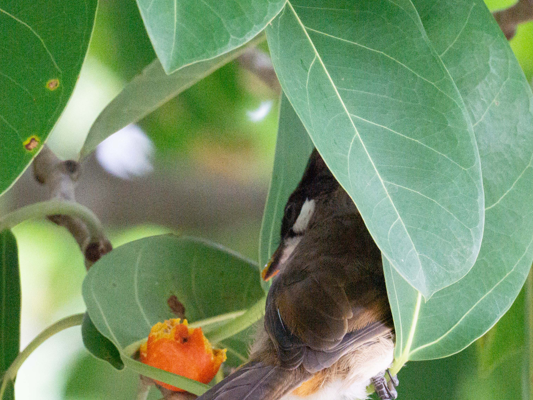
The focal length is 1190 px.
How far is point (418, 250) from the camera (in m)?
0.40
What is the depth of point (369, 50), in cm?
43.2
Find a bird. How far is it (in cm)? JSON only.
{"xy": [302, 328], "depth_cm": 52.6}
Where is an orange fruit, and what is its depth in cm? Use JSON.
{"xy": [181, 352], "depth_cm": 51.1}
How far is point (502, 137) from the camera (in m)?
0.47
